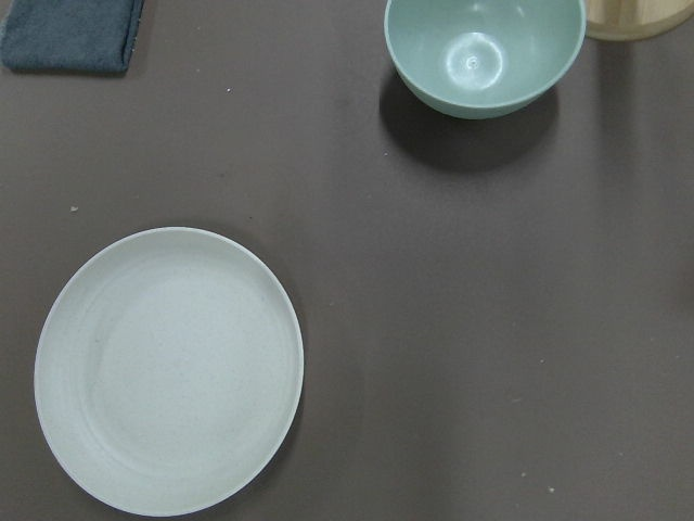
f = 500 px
1. Which is further into the scene, point (563, 491) or point (387, 107)?
point (387, 107)
2. Need depth of point (16, 141) from the camera.
roughly 17.1 in
3. depth from camera for point (364, 96)
roughly 15.7 in
4. Taking 7 in as the threshold, is point (161, 320) beyond it from the camera?
yep
5. In this picture, how far from the camera is point (139, 470)?
roughly 14.0 in
6. Give the depth of point (75, 395) relative to the camera.
roughly 14.5 in
7. Distance, point (563, 491) to point (75, 395)?
roughly 13.6 in
8. Not the pixel distance, the real one: how far is point (364, 96) from point (16, 141)?
roughly 12.0 in
